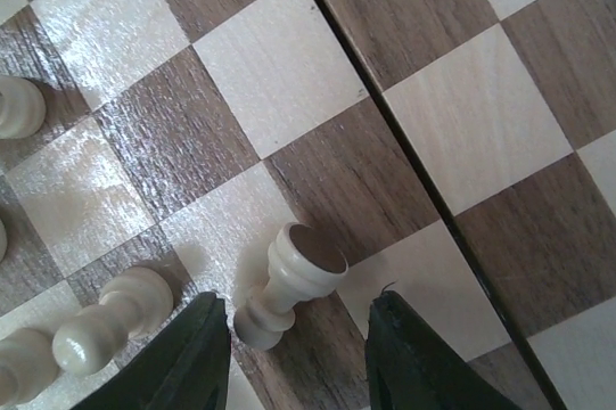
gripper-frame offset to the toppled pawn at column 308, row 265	0.2 cm to the right, 1.6 cm up, 0.4 cm back
